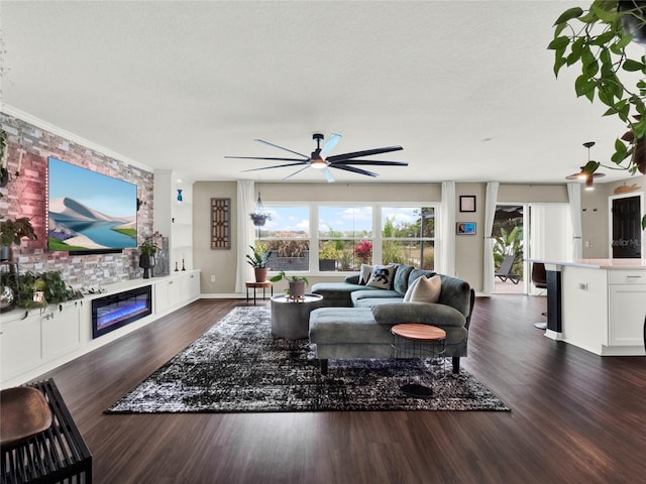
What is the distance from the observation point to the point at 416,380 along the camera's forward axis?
291 cm

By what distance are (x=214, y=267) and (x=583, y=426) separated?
6.25 metres

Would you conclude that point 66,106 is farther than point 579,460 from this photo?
Yes

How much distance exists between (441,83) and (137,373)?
3.69 metres

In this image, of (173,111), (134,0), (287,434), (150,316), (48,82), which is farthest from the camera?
(150,316)

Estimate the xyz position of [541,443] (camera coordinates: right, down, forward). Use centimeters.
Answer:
(136, 126, 205)

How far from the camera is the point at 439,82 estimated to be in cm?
264

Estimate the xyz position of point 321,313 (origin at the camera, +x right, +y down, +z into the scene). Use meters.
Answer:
(-0.02, 0.74, 3.42)

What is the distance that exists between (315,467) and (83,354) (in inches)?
119

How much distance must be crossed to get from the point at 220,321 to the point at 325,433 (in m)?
3.17

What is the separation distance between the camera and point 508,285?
8.65 meters

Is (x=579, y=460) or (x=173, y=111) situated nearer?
(x=579, y=460)

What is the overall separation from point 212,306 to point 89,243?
2.42 meters

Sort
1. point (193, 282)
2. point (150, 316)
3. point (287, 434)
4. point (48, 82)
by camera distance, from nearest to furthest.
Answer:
point (287, 434) < point (48, 82) < point (150, 316) < point (193, 282)

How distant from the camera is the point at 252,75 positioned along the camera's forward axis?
254 centimetres

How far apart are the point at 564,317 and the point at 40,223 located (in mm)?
6031

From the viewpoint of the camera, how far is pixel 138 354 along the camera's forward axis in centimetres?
355

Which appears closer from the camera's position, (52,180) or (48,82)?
(48,82)

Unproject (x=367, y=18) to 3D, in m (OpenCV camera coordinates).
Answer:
(0.26, -1.30, 1.92)

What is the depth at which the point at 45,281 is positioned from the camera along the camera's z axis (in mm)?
3127

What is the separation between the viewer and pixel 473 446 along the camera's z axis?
203cm

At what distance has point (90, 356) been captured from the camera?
137 inches

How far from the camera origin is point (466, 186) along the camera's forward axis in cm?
712
